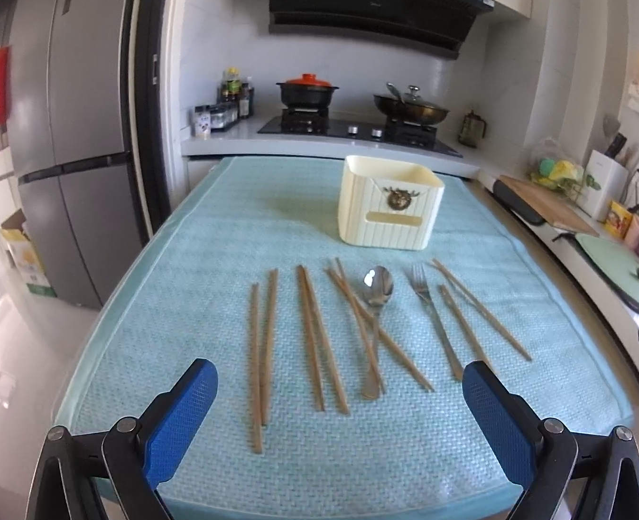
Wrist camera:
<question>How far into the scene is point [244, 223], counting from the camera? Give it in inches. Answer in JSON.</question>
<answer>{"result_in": 21.0}</answer>
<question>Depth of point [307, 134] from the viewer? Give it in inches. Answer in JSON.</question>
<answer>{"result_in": 37.0}</answer>
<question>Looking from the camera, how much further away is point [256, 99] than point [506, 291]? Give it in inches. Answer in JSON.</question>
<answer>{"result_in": 33.1}</answer>
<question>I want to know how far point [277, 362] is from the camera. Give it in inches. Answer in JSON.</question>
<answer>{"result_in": 11.7}</answer>
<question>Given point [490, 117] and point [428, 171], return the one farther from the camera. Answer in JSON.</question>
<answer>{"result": "point [490, 117]"}</answer>
